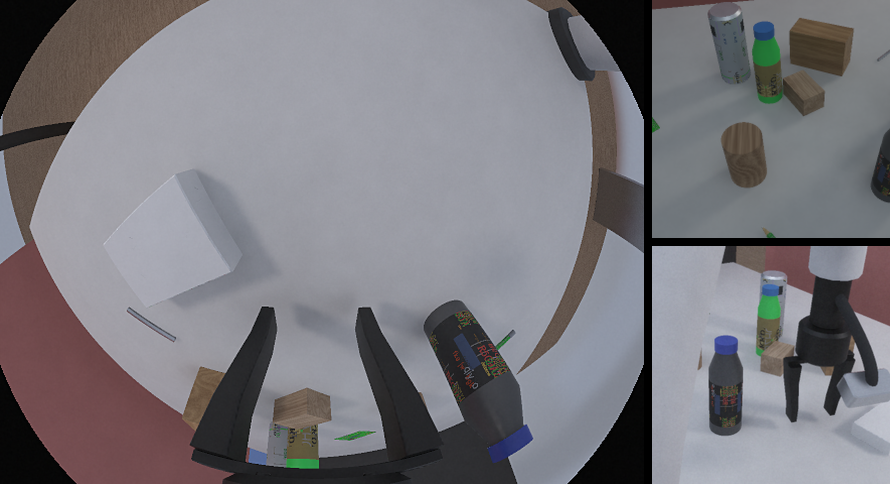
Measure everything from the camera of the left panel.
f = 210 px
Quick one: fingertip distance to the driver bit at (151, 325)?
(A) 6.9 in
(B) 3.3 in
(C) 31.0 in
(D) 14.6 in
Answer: (A)
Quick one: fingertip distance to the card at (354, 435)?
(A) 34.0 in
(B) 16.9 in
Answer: (B)
